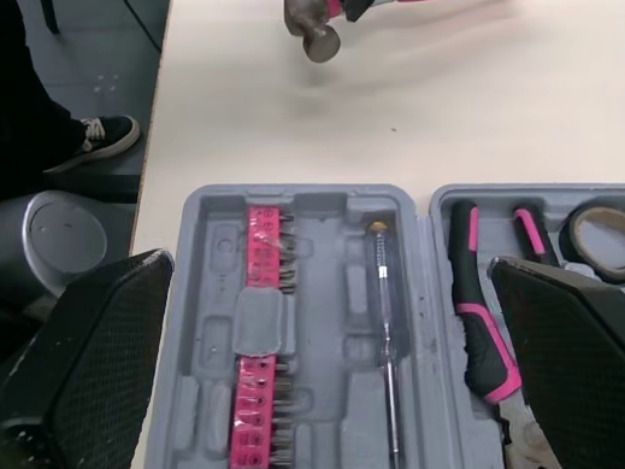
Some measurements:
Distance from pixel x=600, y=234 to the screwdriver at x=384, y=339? 13 cm.
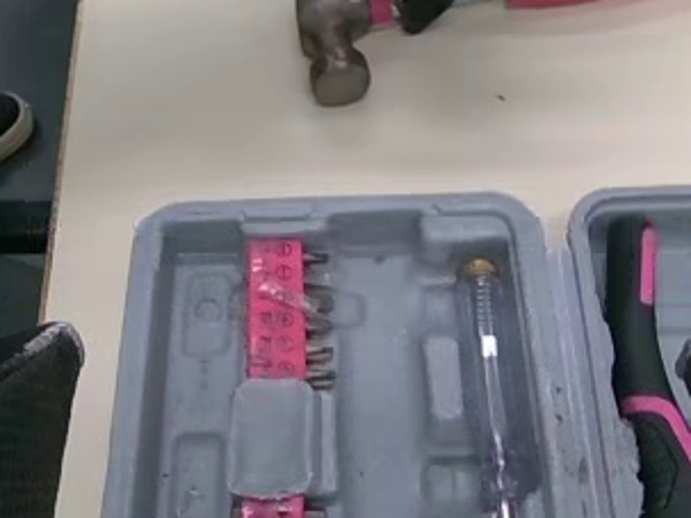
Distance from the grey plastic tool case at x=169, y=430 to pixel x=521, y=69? 17 cm.
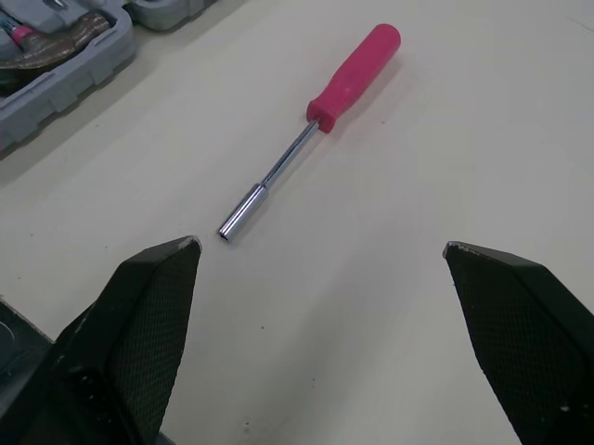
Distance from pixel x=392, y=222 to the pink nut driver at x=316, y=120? 7 cm.
